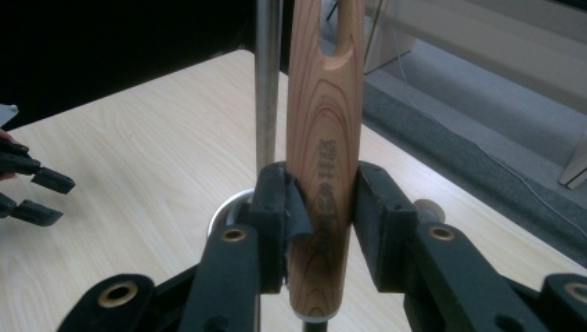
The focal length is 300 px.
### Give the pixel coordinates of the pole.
[267, 83]

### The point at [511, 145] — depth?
I'd estimate 166.1 cm.

